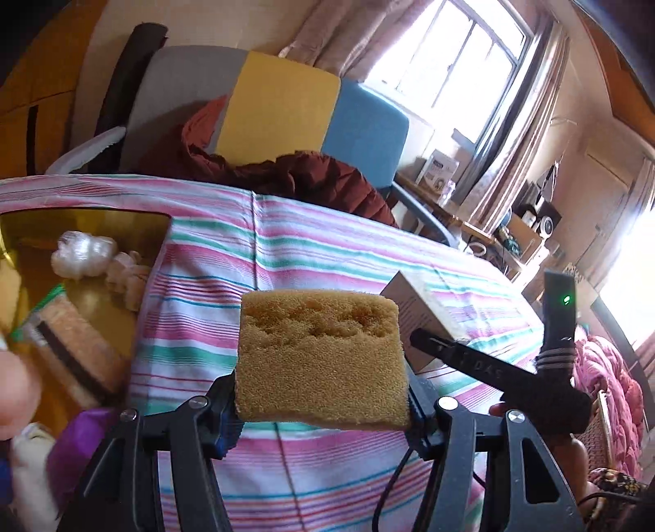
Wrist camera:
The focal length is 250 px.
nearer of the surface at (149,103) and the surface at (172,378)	The surface at (172,378).
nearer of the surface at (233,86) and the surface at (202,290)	The surface at (202,290).
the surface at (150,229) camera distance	18.3 cm.
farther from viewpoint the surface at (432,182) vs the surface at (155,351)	The surface at (432,182).
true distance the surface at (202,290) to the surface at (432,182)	132.7 cm.
